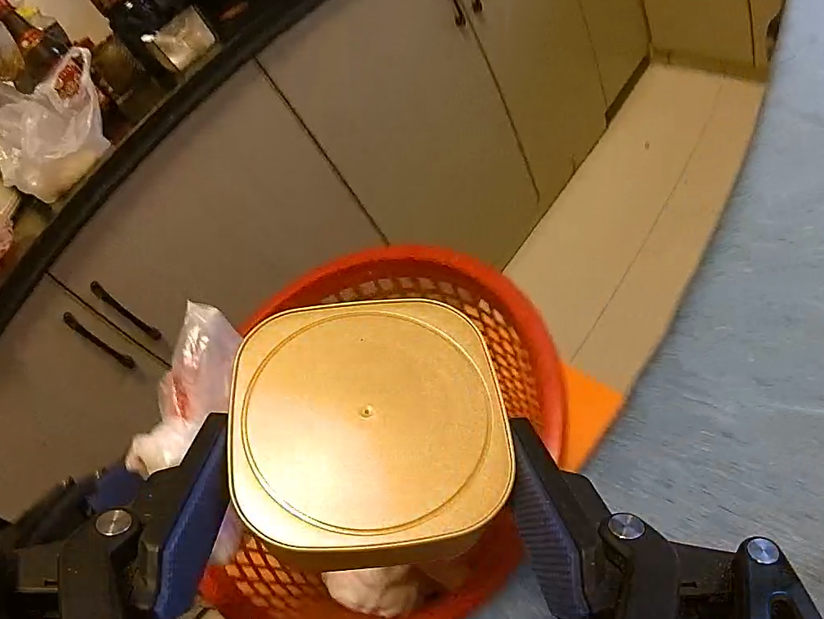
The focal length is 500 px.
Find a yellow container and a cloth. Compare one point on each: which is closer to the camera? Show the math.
Yellow container: at (372, 449), depth ≈ 10.3 cm
Cloth: at (780, 412), depth ≈ 13.0 cm
Compare the depths: 10.3 < 13.0
Answer: yellow container
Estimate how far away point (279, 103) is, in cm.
66.0
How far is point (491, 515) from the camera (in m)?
0.093
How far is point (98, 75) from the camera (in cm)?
71.9
